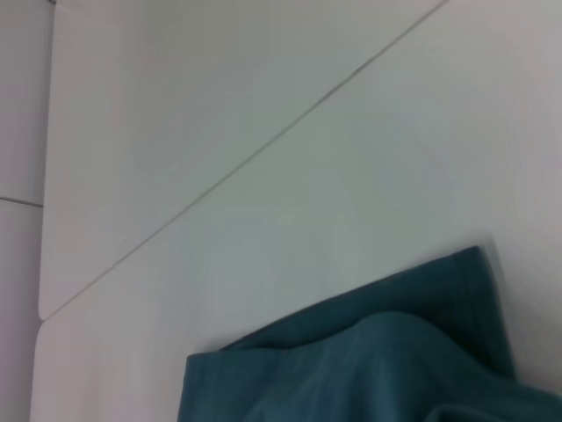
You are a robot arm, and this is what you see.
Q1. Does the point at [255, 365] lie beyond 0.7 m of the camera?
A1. Nope.

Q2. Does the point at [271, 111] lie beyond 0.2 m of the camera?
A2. Yep.

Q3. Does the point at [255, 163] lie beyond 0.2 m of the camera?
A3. Yep.

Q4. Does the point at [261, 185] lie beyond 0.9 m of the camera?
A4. Nope.

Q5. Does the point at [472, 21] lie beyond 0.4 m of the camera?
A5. Nope.

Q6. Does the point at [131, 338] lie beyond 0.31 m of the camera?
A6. Yep.

